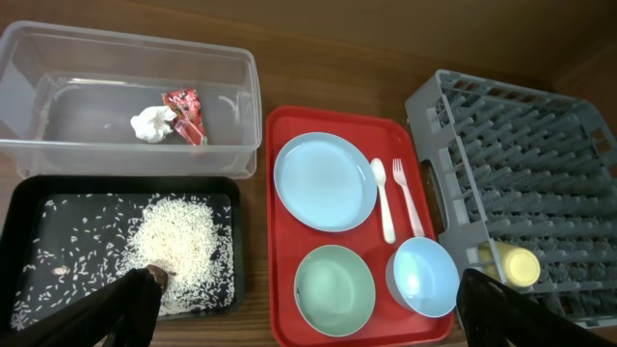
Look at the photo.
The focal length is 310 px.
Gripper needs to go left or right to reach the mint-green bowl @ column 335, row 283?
right
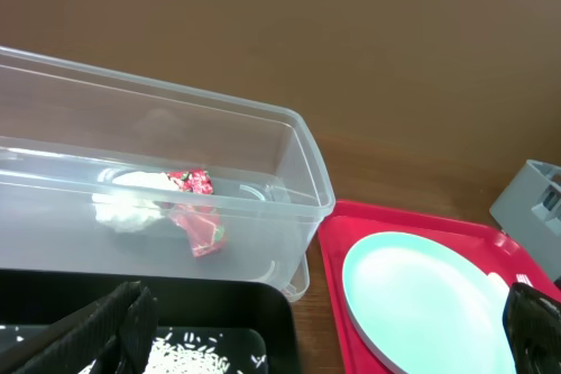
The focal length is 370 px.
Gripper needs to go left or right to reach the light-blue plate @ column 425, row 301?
right
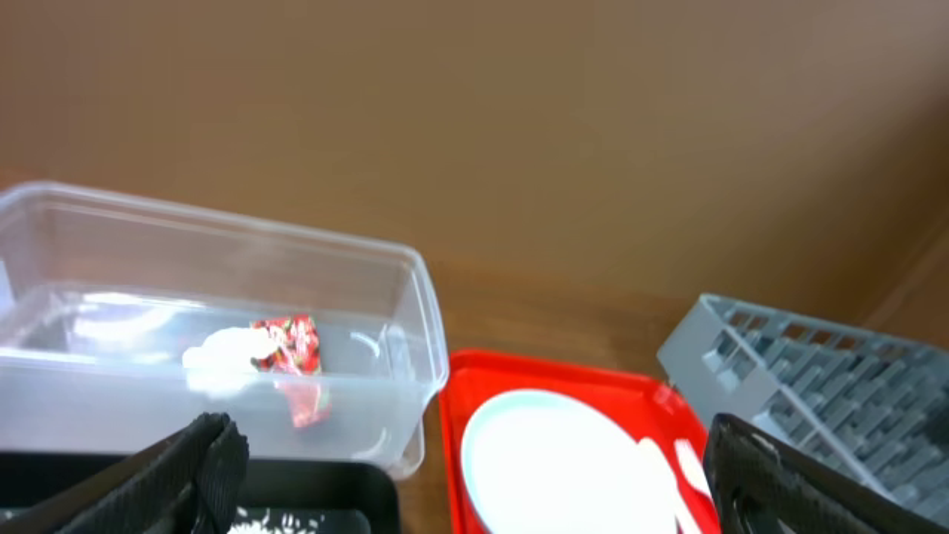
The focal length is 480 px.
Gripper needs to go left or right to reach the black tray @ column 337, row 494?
left
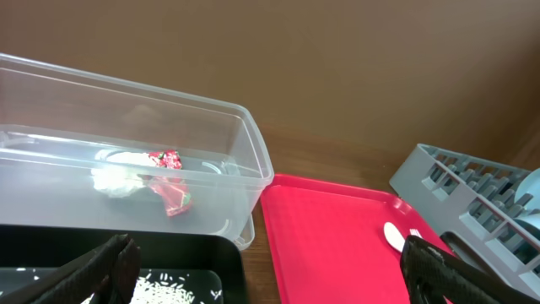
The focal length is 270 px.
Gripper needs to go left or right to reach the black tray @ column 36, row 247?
left
